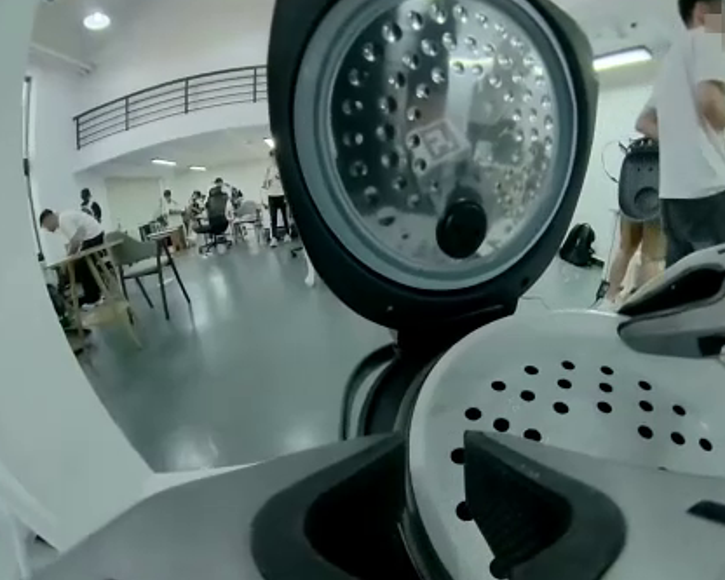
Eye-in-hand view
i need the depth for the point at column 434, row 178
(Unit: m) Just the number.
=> 0.165
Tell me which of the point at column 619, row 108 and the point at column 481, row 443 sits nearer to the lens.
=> point at column 481, row 443
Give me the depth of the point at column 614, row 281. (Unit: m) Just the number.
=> 1.353
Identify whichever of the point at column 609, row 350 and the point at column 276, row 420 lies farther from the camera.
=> point at column 276, row 420
